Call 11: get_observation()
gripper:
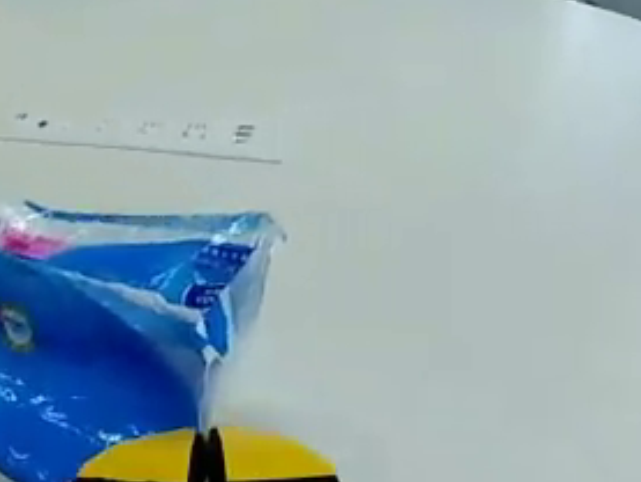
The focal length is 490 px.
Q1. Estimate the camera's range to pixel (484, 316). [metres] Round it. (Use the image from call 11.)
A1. Approximately 0.29 meters

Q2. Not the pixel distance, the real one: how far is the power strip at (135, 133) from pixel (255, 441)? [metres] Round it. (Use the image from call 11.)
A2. Approximately 0.35 meters

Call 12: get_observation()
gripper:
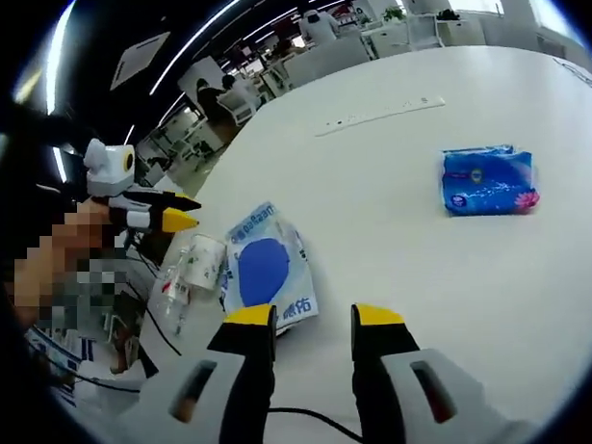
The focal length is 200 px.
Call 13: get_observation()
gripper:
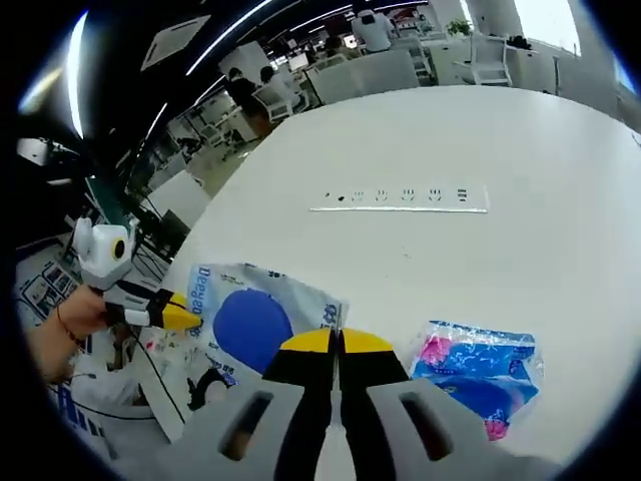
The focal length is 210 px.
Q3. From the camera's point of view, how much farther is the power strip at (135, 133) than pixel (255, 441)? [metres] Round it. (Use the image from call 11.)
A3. Approximately 0.29 meters

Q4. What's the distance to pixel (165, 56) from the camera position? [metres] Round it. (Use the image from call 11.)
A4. Approximately 0.50 meters

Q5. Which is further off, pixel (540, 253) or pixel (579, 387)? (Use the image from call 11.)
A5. Pixel (540, 253)

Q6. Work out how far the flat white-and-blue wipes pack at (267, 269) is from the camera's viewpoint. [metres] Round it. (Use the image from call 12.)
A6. Approximately 0.24 meters

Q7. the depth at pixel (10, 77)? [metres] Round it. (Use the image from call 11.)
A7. Approximately 0.47 meters

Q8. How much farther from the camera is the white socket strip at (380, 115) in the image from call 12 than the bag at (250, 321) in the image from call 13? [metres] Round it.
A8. 0.17 meters

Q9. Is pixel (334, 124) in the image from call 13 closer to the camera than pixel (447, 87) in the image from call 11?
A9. No

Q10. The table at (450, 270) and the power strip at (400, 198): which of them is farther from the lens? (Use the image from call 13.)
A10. The power strip

